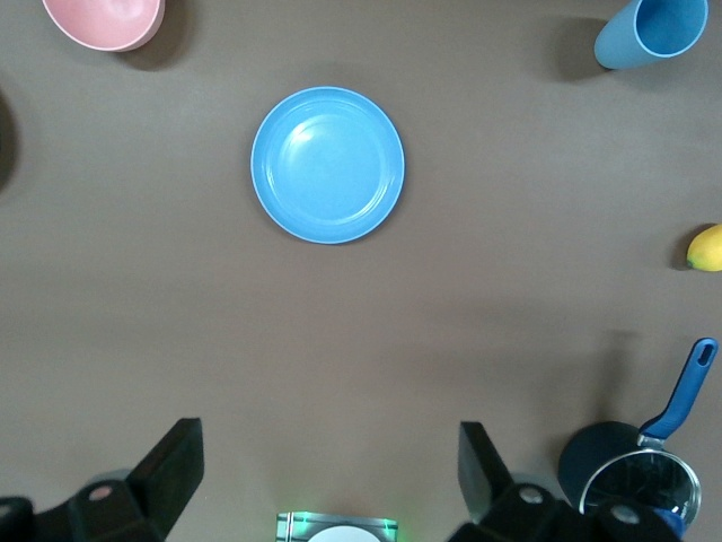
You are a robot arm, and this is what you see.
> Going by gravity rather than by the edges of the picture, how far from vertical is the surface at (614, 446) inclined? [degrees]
5
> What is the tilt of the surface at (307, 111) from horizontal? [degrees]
14
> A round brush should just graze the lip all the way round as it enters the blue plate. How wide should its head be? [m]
0.18
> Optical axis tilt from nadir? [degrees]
11
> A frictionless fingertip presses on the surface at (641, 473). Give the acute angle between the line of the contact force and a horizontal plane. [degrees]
81
